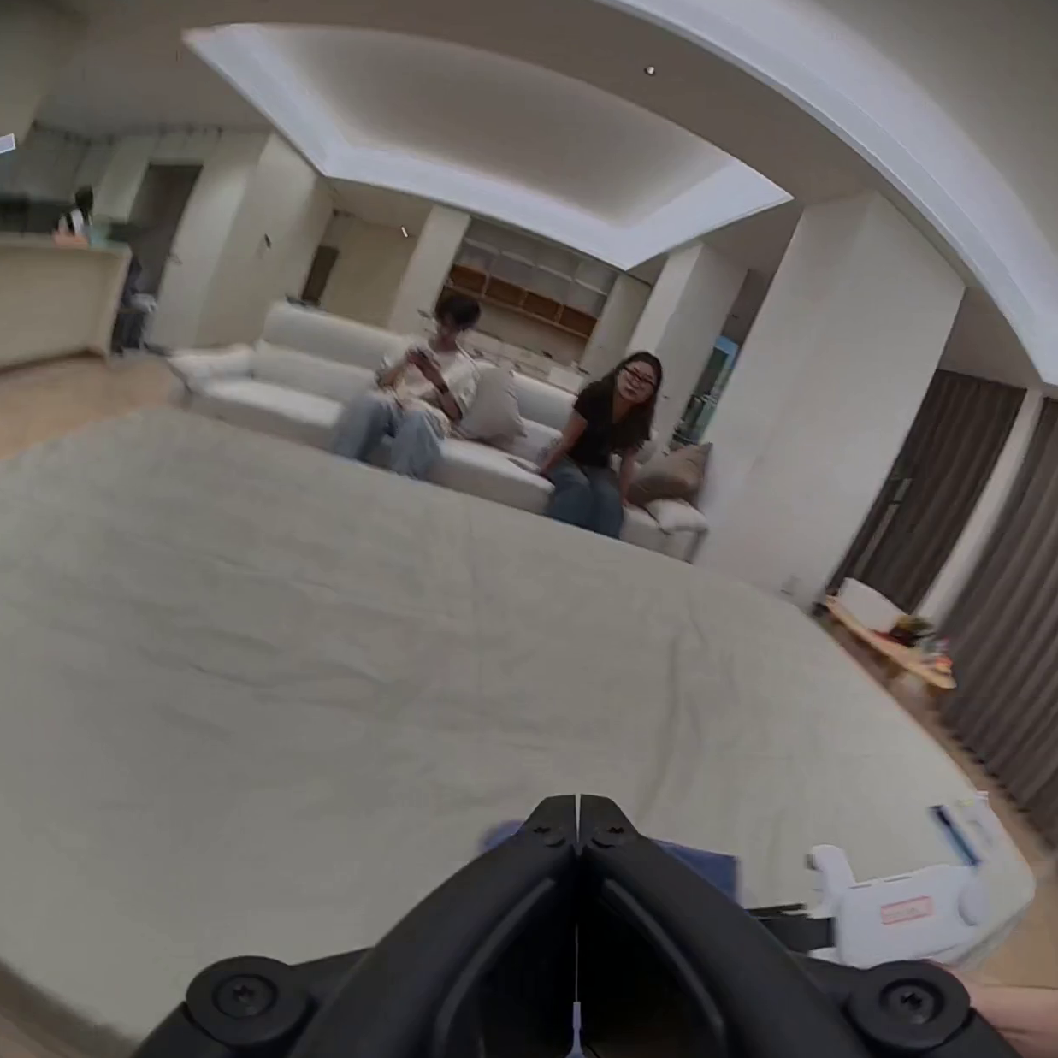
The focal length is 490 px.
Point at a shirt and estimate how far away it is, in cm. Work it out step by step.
Pixel: (605, 439)
Opposite edges: (585, 421), (648, 429)
Span in the image = √((648 − 585)² + (429 − 421)²) = 64 px
Actual span ≈ 29.0 cm
Distance = focal length × actual span ÷ span in the image = 490 × 29.0 ÷ 64 = 222.0 cm
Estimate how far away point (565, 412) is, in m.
2.51
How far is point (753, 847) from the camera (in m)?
0.45
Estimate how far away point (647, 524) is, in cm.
222.6
